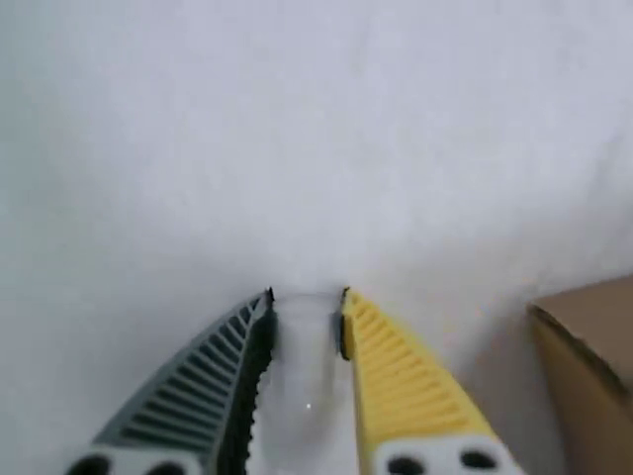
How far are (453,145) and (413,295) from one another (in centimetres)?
5.1

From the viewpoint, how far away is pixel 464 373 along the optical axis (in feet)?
0.52

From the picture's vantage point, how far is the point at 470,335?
155 mm

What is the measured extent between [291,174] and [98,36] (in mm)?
76

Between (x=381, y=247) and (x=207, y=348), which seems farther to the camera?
(x=381, y=247)

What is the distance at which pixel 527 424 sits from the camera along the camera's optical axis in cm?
16.0

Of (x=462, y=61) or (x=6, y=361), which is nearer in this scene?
(x=462, y=61)

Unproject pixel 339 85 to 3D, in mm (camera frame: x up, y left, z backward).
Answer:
(49, -7, -141)

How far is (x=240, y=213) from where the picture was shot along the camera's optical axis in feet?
0.50

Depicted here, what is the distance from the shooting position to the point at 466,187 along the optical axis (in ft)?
0.47

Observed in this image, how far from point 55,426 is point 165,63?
14.7 centimetres

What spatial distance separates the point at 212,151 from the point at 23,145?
6.7 centimetres

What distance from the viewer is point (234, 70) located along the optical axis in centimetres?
14.3

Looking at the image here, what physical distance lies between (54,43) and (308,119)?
0.286 feet

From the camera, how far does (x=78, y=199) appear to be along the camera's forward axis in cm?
15.7

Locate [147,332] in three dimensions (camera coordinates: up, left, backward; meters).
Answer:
(-0.034, 0.062, -0.165)

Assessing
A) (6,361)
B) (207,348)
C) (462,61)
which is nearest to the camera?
(207,348)

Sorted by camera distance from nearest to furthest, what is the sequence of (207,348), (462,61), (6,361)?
1. (207,348)
2. (462,61)
3. (6,361)

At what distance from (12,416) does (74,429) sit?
0.03m

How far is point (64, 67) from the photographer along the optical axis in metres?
0.15

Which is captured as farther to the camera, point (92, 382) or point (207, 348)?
point (92, 382)

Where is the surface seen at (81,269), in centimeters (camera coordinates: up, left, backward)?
(-1.1, 8.5, -16.3)

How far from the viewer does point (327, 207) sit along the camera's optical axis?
15.0cm
